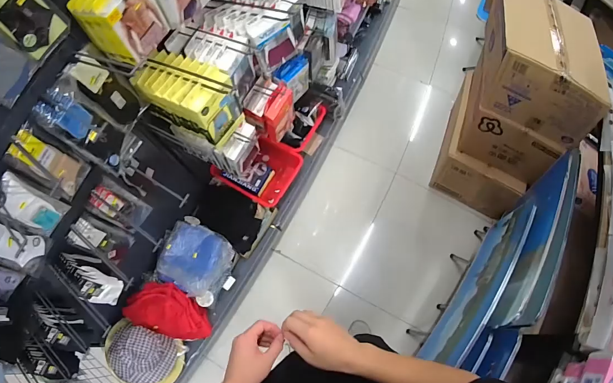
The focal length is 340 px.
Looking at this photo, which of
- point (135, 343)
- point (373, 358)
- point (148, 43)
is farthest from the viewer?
point (135, 343)

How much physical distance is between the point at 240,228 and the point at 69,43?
38.21 inches

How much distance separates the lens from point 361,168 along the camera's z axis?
260.3 cm

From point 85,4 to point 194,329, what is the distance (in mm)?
1202

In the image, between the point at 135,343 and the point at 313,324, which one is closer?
the point at 313,324

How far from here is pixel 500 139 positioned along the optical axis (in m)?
1.066

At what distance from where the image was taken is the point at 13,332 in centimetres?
63.3

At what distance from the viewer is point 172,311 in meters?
1.198

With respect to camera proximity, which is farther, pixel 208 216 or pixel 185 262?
pixel 208 216

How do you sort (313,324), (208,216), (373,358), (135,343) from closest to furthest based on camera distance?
(373,358), (313,324), (135,343), (208,216)

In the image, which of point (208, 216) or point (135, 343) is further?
point (208, 216)

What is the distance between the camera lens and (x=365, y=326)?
1359 millimetres

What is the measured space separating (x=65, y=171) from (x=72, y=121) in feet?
0.523

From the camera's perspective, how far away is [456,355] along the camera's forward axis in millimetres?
782

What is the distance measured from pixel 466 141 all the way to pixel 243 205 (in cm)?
95.7

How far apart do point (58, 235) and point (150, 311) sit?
21.80 inches

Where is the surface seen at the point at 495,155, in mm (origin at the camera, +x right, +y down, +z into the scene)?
(756, -133, 1192)

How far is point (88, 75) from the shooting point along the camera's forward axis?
652mm

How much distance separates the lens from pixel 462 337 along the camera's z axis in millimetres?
857

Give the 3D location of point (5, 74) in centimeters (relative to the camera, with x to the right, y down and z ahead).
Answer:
(-55.7, -23.4, 43.7)

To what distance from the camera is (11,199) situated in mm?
538

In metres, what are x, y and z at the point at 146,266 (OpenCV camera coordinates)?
(-0.655, 0.321, 1.292)

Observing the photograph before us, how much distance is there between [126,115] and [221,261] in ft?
2.238
